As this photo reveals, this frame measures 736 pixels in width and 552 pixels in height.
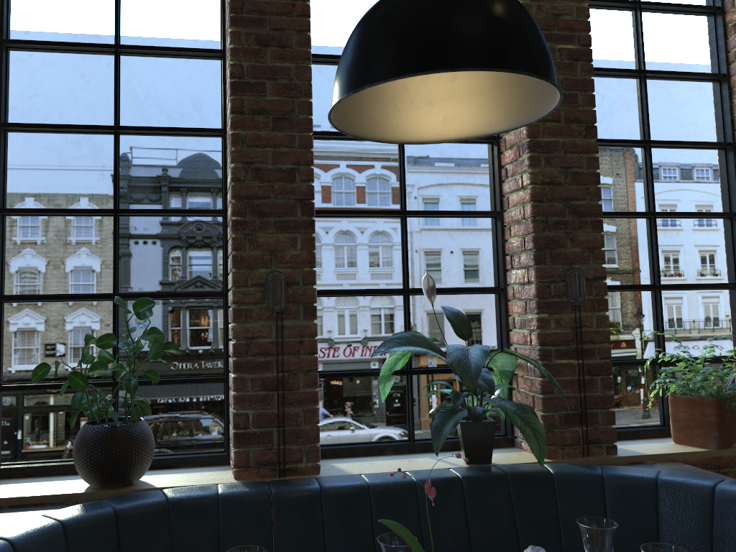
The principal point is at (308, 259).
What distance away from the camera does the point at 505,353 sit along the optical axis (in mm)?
2635

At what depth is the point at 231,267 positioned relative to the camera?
7.77 feet

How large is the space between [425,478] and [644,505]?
2.43 ft

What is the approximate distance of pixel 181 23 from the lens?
2689 millimetres

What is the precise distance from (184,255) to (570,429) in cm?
170

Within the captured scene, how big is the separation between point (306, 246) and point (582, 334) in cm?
118

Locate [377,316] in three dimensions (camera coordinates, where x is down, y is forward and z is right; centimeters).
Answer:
(24, 272, 30)

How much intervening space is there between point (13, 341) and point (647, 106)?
9.82 feet

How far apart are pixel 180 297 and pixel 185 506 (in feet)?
2.69

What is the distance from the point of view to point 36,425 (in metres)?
2.45

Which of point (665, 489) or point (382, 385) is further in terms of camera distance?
point (382, 385)

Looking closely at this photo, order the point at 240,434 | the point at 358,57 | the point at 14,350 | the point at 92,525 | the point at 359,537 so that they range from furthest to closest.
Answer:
the point at 14,350
the point at 240,434
the point at 359,537
the point at 92,525
the point at 358,57

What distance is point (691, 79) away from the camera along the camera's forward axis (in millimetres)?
3093

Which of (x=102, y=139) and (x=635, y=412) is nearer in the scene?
(x=102, y=139)

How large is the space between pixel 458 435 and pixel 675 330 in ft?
3.84

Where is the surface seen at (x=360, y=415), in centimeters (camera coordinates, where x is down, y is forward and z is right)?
(65, 267, 22)

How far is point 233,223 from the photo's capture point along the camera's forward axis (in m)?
2.36

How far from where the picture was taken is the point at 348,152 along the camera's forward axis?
2.77 metres

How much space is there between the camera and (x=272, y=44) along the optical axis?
2447 mm

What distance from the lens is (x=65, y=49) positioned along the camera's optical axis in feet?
8.52

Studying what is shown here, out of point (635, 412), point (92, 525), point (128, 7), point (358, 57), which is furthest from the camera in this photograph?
point (635, 412)

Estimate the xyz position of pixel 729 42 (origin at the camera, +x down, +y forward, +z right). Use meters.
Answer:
(-1.06, 3.08, 2.05)
